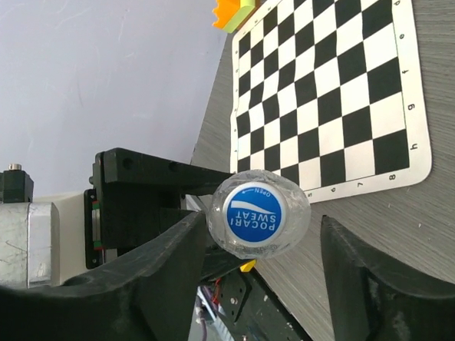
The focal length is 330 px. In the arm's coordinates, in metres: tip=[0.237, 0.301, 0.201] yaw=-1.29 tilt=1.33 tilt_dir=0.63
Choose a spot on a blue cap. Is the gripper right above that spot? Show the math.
Blue cap: at (253, 206)
Spot straight below the gripper: (282, 224)
Error right in the image ≈ -0.006 m
Error up in the image ≈ 0.008 m
Image right, in the arm's axes = (cos(yaw), sin(yaw)) = (cos(-1.29), sin(-1.29)) = (0.277, -0.961)
Image up, in the arm's axes = (-sin(yaw), cos(yaw)) = (0.961, 0.277)
Move = error right × image right + error up × image up = -0.006 × (0.277, -0.961) + 0.008 × (0.961, 0.277) = (0.006, 0.008) m
Target = tip + move = (0.237, 0.301) + (0.006, 0.008) = (0.243, 0.309) m
Length of the move = √(0.006² + 0.008²) = 0.010 m
Lined up (within 0.02 m)? 0.010 < 0.02, so yes
